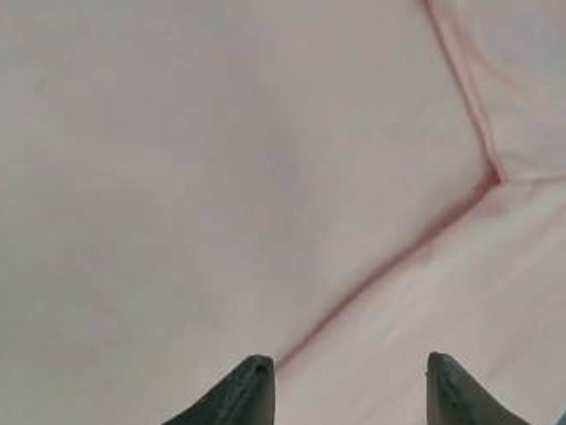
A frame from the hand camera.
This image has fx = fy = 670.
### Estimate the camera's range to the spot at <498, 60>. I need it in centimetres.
25.6 centimetres

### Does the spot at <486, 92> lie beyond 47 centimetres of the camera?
No

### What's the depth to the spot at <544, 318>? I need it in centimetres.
26.8 centimetres

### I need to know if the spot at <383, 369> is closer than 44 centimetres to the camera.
Yes

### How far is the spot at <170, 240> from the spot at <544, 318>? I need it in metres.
0.156 metres

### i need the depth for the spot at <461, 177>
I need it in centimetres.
25.7 centimetres

